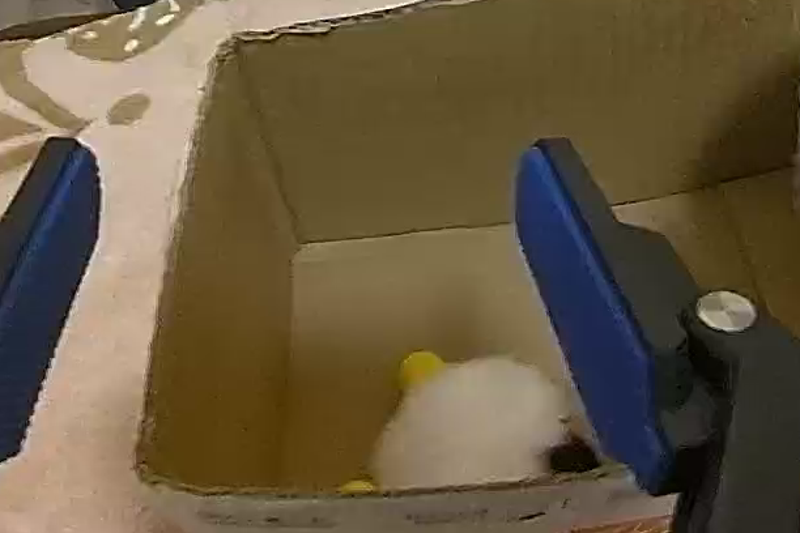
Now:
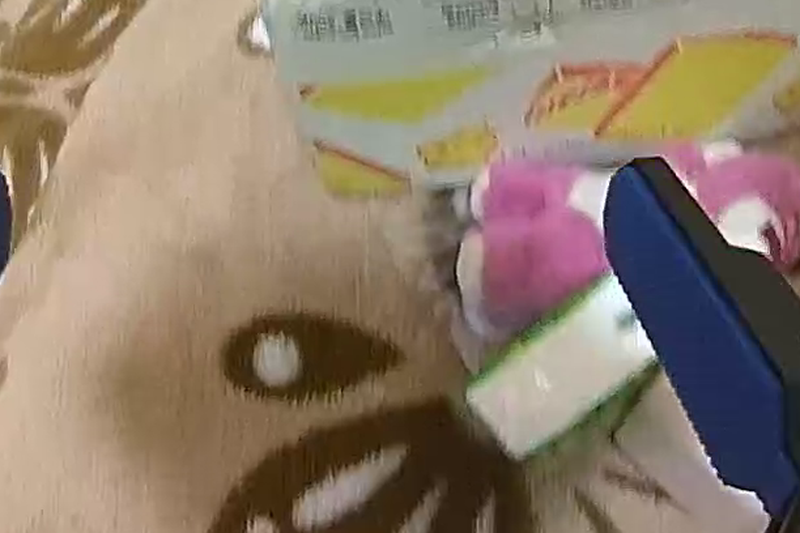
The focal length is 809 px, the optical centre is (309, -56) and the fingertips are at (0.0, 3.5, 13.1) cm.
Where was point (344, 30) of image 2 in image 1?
[267, 524]
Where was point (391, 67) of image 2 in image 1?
out of view
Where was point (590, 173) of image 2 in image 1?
out of view
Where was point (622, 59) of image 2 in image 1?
[648, 516]
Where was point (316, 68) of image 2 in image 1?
out of view
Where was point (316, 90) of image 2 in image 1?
out of view
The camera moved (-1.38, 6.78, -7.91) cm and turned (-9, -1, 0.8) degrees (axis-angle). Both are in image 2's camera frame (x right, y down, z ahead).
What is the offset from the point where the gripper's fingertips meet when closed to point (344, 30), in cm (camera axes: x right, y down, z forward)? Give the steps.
In image 1: (267, 524)
Lens distortion: too large to triangulate
Estimated depth: about 22.8 cm
Right of the camera = (x - centre x) * depth / focal length = (344 - 309) * 22.8 / 809 = 1.0 cm
Down from the camera = (y - centre y) * depth / focal length = (30 - (-56)) * 22.8 / 809 = 2.4 cm
From the fingertips = (right, down, depth) - fingertips = (1.0, 2.4, 22.8) - (0.0, 3.5, 13.1) = (1.0, -1.1, 9.7) cm
Between the fingers? no
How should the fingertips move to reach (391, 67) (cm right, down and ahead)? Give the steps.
In image 1: out of view, so can't triangulate
Estimated depth: about 23.7 cm
Right of the camera = (x - centre x) * depth / focal length = (391 - 309) * 23.7 / 809 = 2.4 cm
Down from the camera = (y - centre y) * depth / focal length = (67 - (-56)) * 23.7 / 809 = 3.6 cm
From the fingertips = (right, down, depth) - fingertips = (2.4, 3.6, 23.7) - (0.0, 3.5, 13.1) = (2.4, 0.1, 10.6) cm
Between the fingers? no
